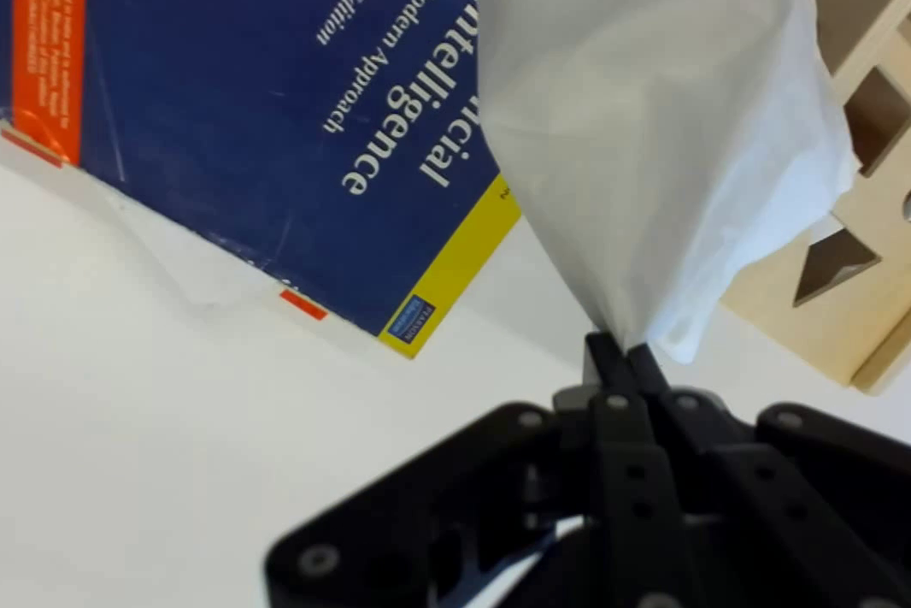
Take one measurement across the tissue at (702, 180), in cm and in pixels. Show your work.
Actual span ≈ 8.8 cm
Edges: (506, 180), (852, 180)
Span in pixels = 852 - 506 = 346 px
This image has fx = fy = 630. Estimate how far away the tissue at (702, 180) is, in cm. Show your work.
Distance = focal length · actual span / span in pixels = 630 · 8.8 / 346 = 16.0 cm
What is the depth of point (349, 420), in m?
0.396
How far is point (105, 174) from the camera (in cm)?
26.5
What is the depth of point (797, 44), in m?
0.150
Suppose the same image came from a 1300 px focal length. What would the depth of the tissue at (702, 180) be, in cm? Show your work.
Distance = focal length · actual span / span in pixels = 1300 · 8.8 / 346 = 33.1 cm
